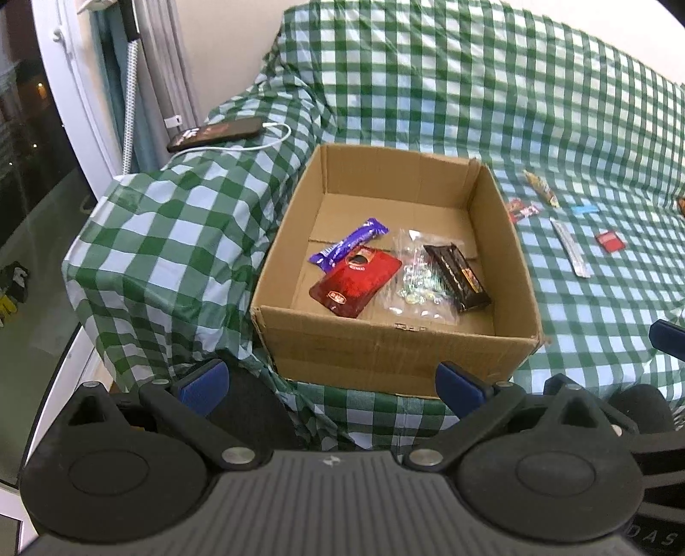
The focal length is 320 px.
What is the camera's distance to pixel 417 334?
0.259 meters

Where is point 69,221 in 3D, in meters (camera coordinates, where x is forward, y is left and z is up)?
(0.780, 0.892, 0.214)

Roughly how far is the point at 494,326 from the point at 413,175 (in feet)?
0.905

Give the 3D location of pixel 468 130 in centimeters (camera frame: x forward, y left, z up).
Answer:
(65.5, -32.4, 37.2)

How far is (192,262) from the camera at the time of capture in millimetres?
299

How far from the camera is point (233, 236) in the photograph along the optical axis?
35.3 centimetres

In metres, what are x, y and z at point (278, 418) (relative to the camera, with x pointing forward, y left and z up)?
(0.344, 0.064, -0.156)

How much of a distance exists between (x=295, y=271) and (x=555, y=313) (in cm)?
39.3

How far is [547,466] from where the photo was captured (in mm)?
47

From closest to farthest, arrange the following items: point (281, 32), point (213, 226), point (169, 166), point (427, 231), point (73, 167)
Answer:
point (213, 226) < point (169, 166) < point (427, 231) < point (281, 32) < point (73, 167)

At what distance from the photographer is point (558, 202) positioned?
22.57 inches

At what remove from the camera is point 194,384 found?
0.346ft

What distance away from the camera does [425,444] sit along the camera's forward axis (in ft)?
0.204

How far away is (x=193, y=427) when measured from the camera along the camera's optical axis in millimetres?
68

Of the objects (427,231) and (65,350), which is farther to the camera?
(65,350)

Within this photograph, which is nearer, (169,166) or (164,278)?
(164,278)

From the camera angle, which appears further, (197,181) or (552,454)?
(197,181)

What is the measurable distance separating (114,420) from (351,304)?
328 millimetres

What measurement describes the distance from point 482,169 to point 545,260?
0.198 m

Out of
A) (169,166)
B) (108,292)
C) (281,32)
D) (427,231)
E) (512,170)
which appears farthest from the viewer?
(512,170)

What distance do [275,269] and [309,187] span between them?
6.50 inches

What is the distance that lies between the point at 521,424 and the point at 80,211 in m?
1.211

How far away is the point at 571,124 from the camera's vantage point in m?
0.569
